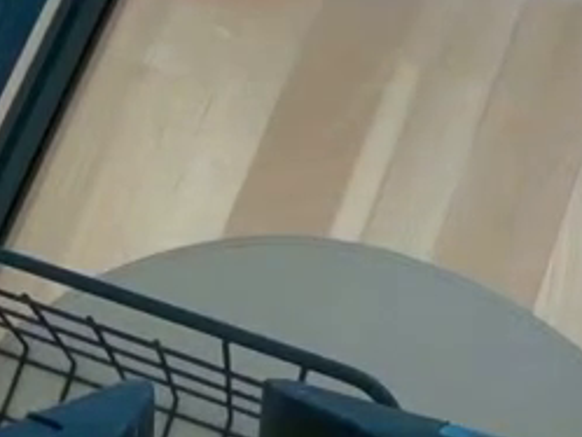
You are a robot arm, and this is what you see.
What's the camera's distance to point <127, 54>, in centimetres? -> Looks like 40.1 centimetres.
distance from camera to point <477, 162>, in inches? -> The depth is 15.1 inches.
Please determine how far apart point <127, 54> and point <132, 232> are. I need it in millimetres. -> Best guess: 99 millimetres.
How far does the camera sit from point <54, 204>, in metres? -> Roughly 0.375 metres from the viewpoint.
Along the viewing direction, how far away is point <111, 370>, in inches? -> Close to 13.7 inches.
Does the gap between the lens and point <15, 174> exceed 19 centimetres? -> yes
